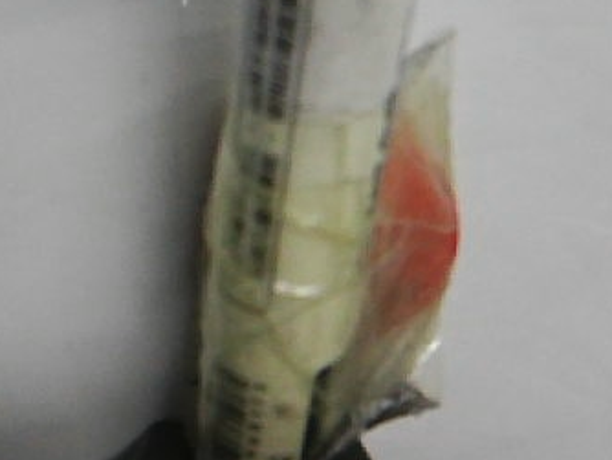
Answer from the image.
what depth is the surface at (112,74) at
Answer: 3.9 in, roughly.
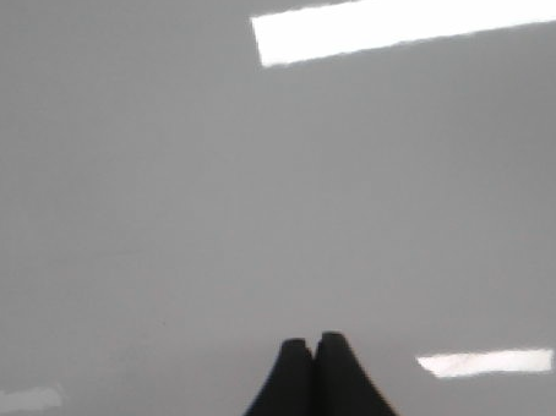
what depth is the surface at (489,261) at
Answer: 9.1 in, roughly.
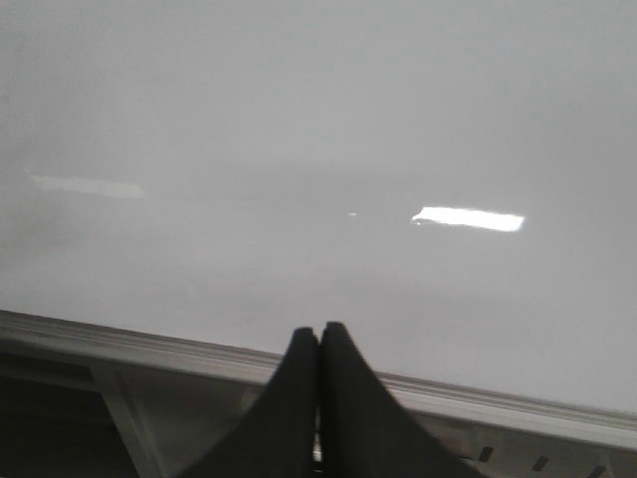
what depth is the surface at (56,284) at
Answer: 12.2 in, roughly.
